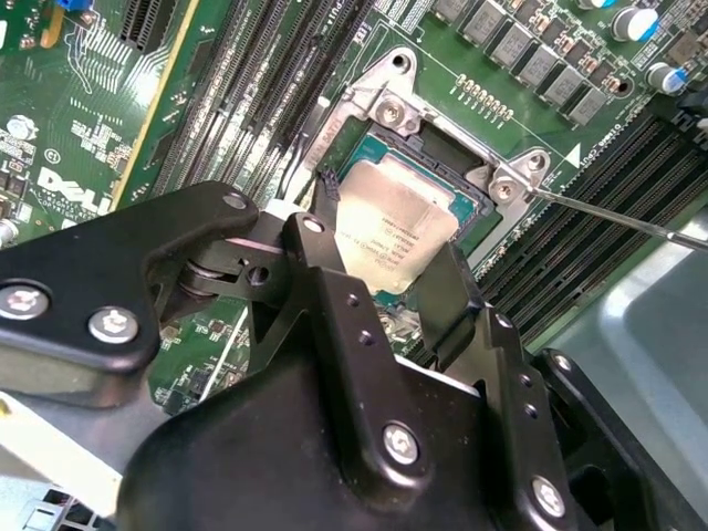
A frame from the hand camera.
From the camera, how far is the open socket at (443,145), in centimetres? 14.4 centimetres
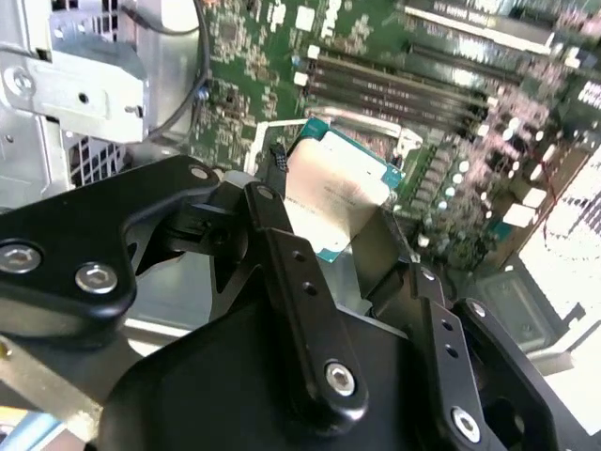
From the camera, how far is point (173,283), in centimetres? 28.4 centimetres
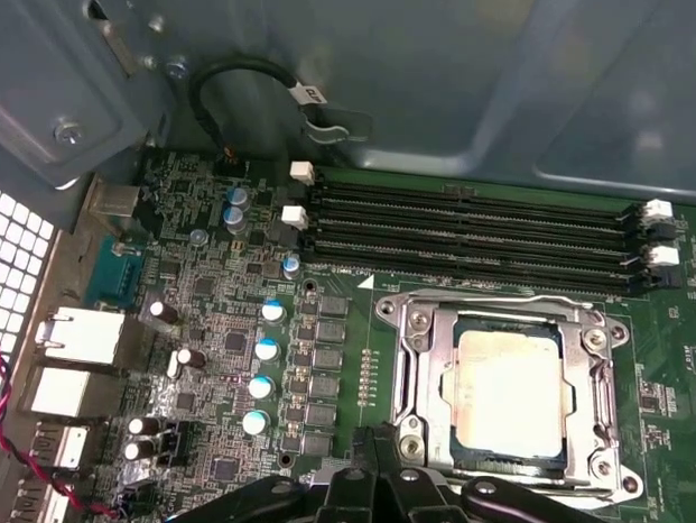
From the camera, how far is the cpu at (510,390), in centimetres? 16.4 centimetres
